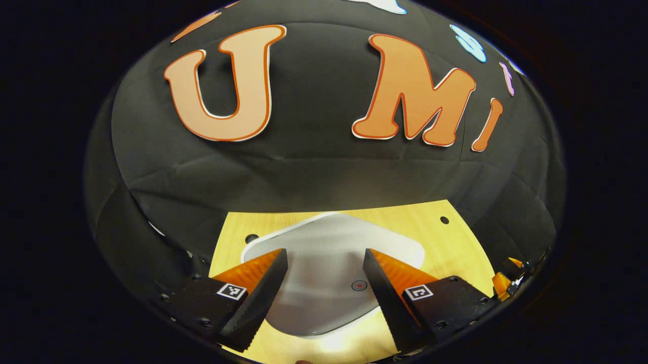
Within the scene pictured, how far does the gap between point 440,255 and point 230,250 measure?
0.841m

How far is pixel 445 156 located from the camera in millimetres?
455

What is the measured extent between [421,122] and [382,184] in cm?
28.0

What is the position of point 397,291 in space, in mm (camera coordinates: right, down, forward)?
(44, 72, 72)

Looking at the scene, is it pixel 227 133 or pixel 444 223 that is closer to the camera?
pixel 227 133

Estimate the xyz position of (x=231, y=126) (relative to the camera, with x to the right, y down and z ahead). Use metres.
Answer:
(-0.212, -0.159, 0.298)

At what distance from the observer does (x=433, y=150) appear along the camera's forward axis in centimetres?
42.6

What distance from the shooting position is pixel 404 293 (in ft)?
0.214

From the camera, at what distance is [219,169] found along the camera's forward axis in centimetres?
41.1

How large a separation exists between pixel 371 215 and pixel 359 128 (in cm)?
46.3

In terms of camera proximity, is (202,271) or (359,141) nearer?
(359,141)

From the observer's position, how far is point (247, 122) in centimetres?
29.7

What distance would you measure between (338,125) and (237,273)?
13.76 inches

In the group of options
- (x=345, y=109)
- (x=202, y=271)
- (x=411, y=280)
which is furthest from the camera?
(x=202, y=271)

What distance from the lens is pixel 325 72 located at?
0.783 ft

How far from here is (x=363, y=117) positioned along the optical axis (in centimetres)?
32.2

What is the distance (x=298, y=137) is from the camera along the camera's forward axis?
35.3cm

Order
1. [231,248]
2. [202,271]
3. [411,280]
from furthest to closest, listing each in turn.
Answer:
[202,271] > [231,248] > [411,280]

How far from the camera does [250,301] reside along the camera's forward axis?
0.061 metres

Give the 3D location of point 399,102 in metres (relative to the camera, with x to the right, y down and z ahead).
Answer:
(0.167, -0.219, 0.290)

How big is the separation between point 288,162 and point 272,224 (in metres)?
0.342

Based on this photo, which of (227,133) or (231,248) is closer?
(227,133)

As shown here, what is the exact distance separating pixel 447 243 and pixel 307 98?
0.800 m
